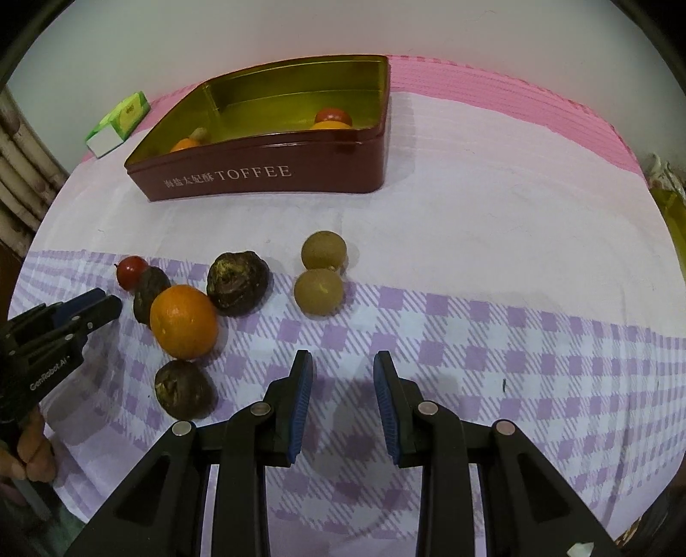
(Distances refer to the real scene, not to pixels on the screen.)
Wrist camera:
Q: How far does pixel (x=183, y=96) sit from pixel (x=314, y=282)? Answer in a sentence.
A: The actual distance between pixel (x=314, y=282) and pixel (x=183, y=96) is close to 51 cm.
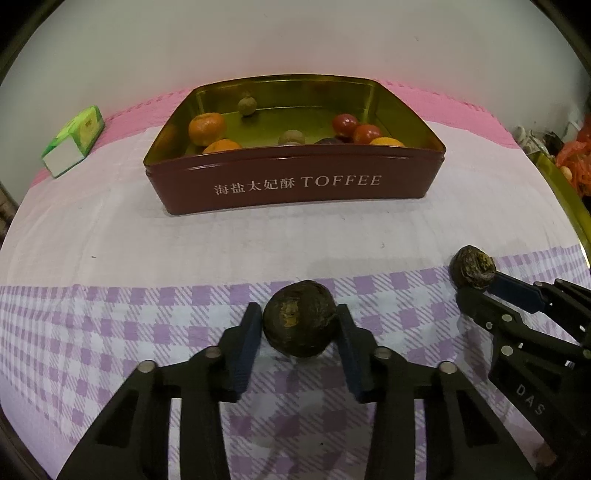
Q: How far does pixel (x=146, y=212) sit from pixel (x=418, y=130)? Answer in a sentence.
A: The actual distance between pixel (x=418, y=130) and pixel (x=146, y=212) is close to 26 cm.
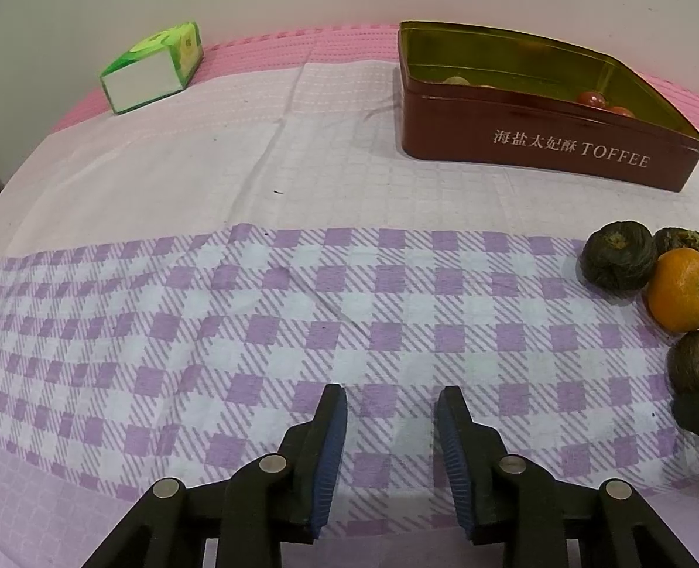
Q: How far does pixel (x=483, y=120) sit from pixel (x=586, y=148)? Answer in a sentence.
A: The actual distance between pixel (x=586, y=148) and pixel (x=483, y=120) is close to 7 cm.
